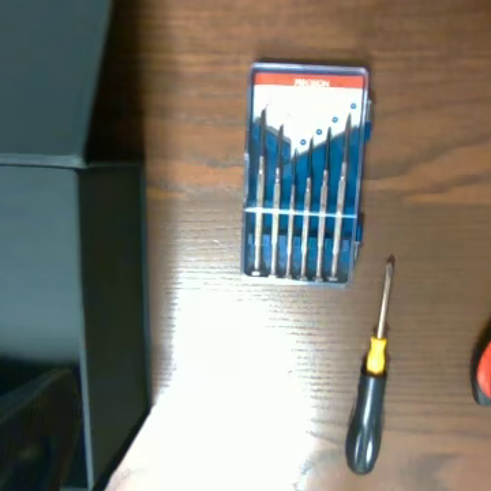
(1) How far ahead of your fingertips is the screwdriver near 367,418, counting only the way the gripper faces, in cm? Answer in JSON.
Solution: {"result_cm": 14.7}
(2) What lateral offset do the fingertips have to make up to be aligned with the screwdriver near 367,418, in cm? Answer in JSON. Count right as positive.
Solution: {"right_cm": 5.3}
